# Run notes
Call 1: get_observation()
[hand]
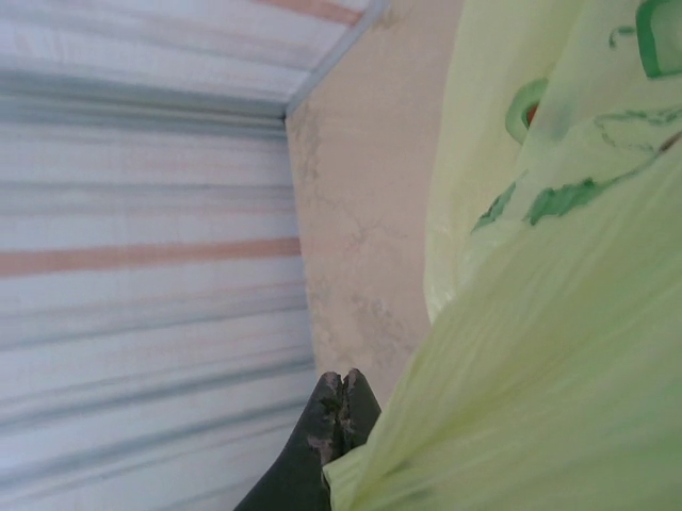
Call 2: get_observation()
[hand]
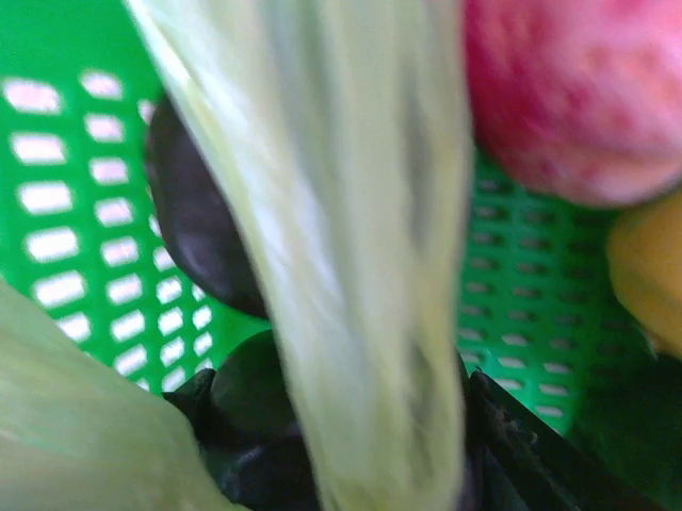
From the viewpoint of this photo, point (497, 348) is 11.2 cm away.
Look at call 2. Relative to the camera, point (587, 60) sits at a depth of 4.8 cm.
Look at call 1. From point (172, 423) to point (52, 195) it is 40.6 cm.
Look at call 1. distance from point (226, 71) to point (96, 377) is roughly 51.9 cm
